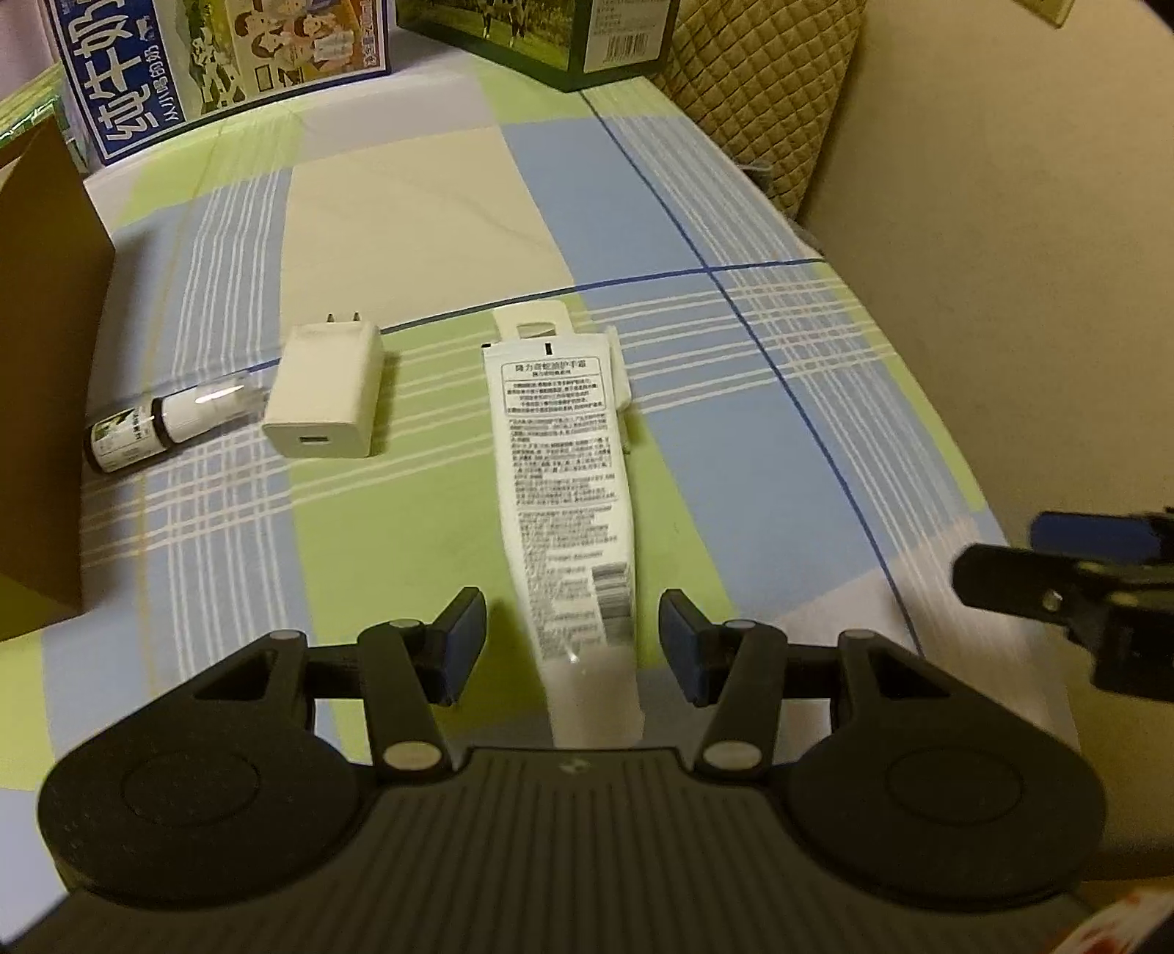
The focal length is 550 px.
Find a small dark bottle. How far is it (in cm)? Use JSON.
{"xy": [169, 426], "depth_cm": 18.7}
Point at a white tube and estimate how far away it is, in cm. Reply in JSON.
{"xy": [566, 470], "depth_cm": 18.0}
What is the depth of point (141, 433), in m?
0.18
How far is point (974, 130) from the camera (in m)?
0.48
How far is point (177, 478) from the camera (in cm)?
19.3
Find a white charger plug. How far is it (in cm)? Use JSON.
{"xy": [323, 401], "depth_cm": 19.1}
